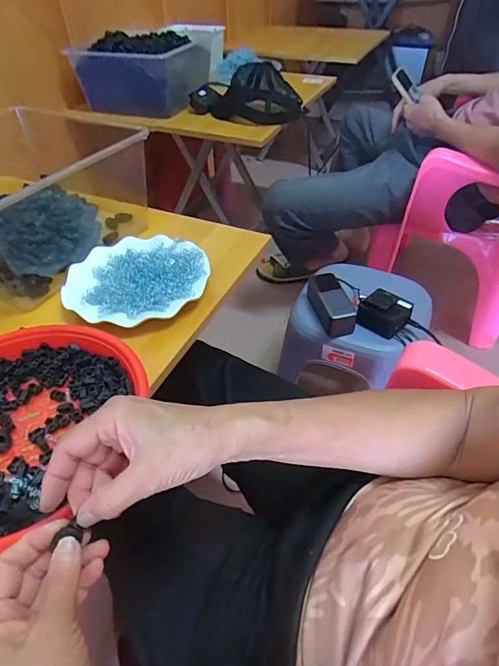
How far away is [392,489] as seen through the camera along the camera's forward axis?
1.105ft

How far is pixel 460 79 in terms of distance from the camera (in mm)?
1138

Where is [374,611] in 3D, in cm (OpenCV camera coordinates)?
(7.9, 17.6, 25.8)

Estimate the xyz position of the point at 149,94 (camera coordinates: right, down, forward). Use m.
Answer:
(-0.256, -0.610, 1.041)

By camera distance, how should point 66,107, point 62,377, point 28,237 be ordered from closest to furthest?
1. point 62,377
2. point 28,237
3. point 66,107

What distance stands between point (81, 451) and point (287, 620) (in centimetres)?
22.7

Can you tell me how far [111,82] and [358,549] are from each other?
1169 mm

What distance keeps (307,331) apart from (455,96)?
92.4cm

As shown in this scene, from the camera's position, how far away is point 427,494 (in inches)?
12.77

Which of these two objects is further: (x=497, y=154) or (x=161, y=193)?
(x=161, y=193)

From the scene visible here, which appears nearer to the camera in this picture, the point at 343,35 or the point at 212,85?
the point at 212,85

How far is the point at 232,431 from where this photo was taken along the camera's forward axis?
0.931 ft

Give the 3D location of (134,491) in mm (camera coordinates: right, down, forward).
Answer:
(-76, 105, 269)

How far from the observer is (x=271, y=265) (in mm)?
1433

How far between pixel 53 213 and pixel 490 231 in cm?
100.1

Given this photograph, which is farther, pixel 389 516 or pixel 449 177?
pixel 449 177

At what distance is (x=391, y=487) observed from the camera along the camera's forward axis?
340 millimetres

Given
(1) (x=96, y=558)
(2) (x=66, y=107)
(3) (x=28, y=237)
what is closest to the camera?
(1) (x=96, y=558)

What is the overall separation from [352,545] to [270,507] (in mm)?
200

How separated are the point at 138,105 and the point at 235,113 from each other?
268 mm

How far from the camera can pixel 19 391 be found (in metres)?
0.424

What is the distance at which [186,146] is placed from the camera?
128.6 cm

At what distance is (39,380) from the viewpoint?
43.4 cm
